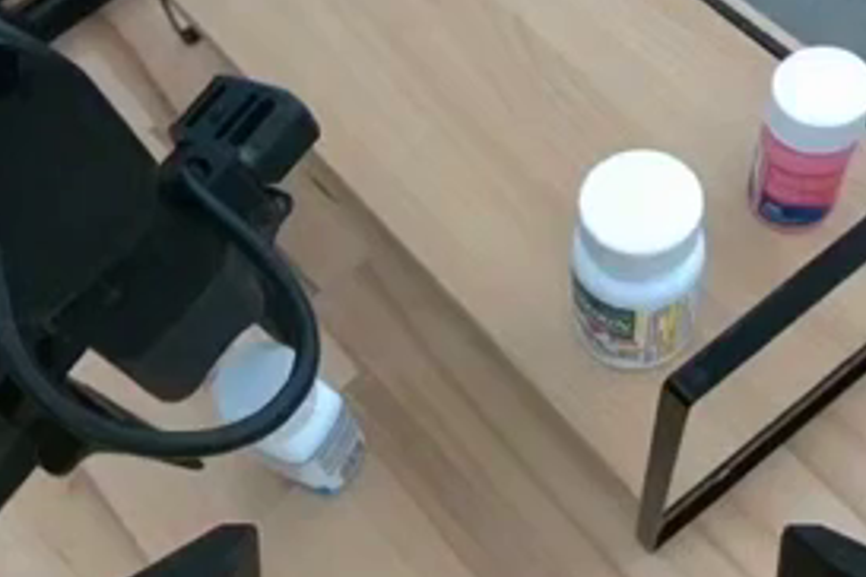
Can I get the width of the white-capped medicine bottle seen at (642, 252)?
[A] 1.9 inches
[B] 1.1 inches
[C] 0.7 inches
A
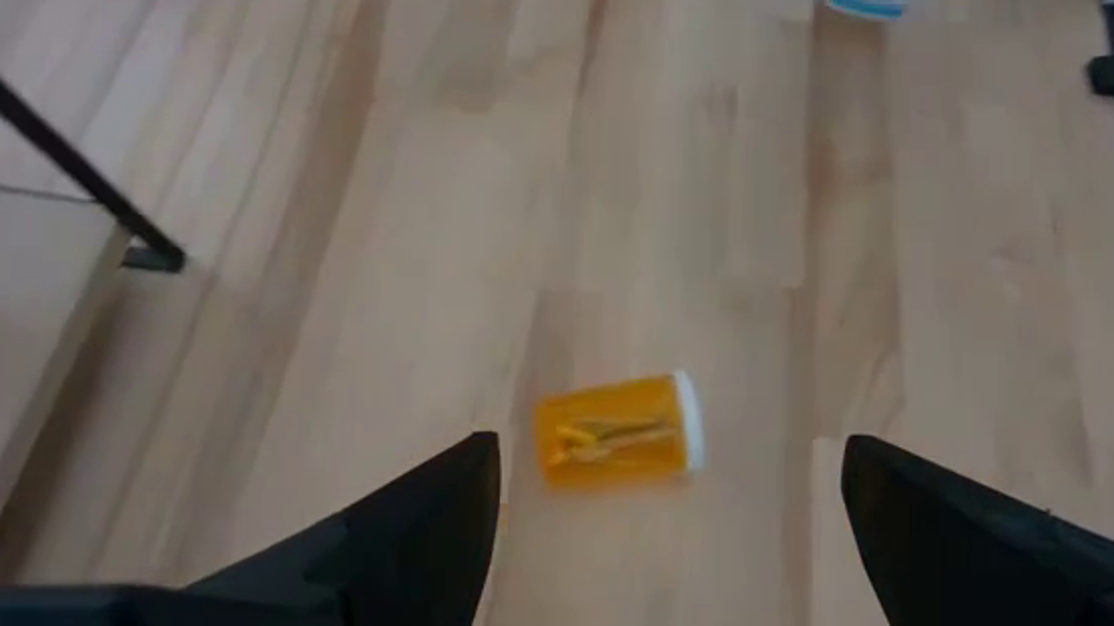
Can I get the width of the orange bottle?
[A] 1.0 inches
[B] 4.0 inches
[C] 2.5 inches
[D] 1.6 inches
D
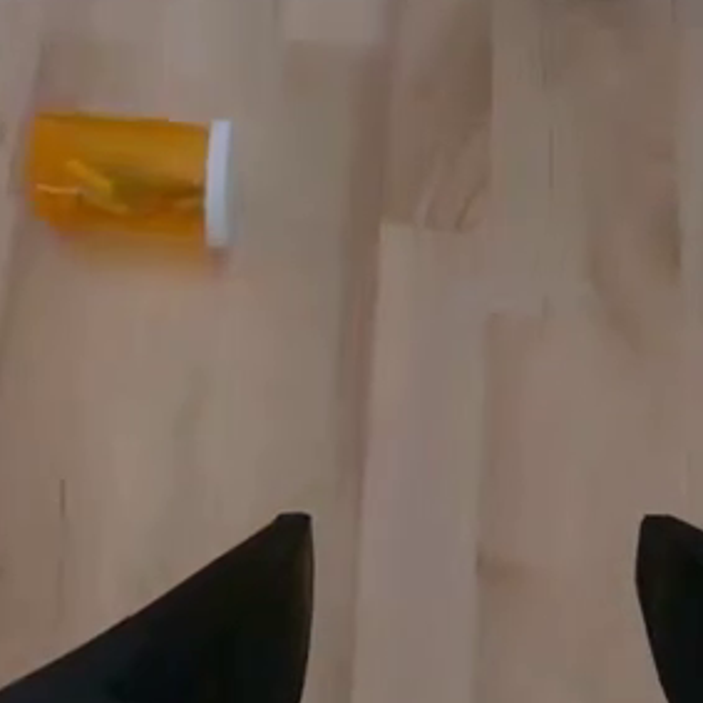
Can I get the width of the small orange bottle?
[A] 1.5 inches
[B] 0.7 inches
A
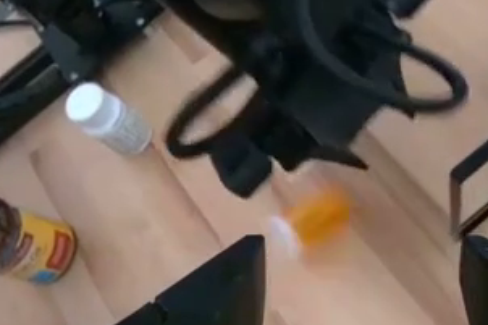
Can I get the width of the white-capped bottle seen at (109, 122)?
[A] 3.4 inches
[B] 6.3 inches
[C] 1.9 inches
C
